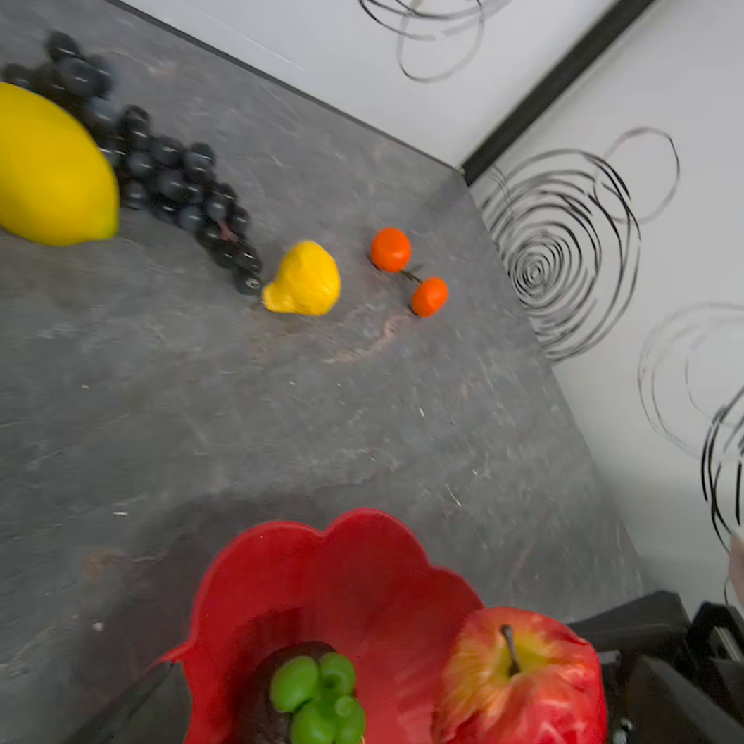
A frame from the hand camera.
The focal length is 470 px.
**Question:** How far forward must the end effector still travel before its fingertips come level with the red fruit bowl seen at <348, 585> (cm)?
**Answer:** Approx. 16.9 centimeters

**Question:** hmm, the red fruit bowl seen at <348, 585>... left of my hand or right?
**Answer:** Left

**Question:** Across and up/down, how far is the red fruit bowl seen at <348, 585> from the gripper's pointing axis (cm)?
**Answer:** Left: 3.9 centimeters, down: 14.7 centimeters

